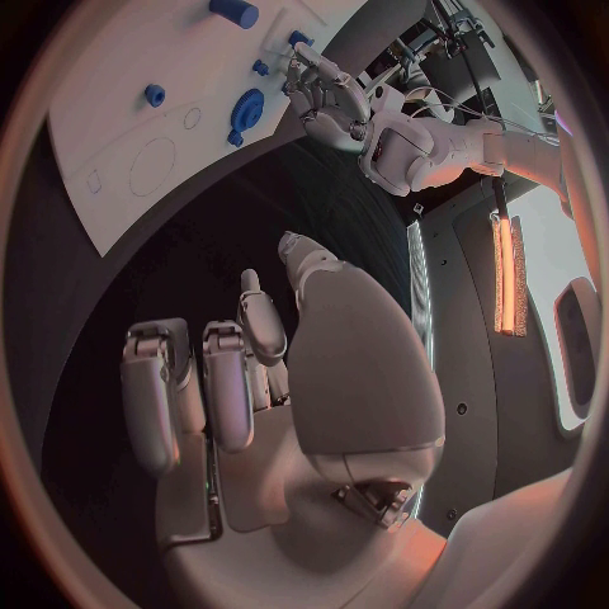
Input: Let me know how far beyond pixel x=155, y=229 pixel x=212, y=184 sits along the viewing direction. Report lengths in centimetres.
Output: 8.0
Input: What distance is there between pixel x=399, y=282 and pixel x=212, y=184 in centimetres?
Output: 180.2
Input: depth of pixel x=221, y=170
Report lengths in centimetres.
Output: 29.0
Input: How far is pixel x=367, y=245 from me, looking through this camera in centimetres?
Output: 131.2
